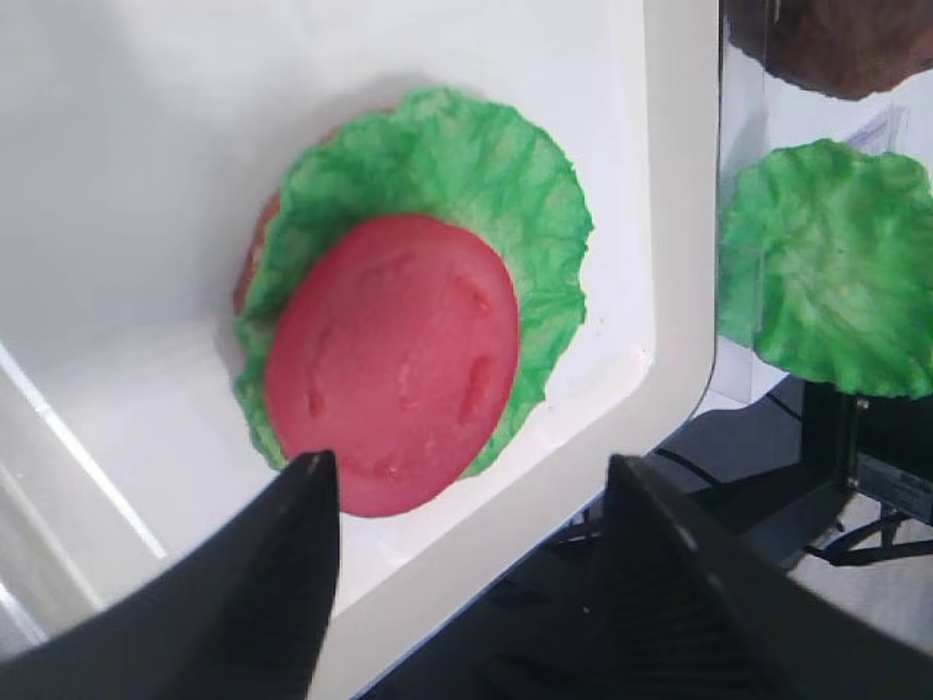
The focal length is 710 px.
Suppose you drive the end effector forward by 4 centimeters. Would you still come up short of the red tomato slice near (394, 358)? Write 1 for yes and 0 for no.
1
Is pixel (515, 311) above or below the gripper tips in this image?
above
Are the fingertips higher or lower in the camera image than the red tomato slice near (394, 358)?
lower
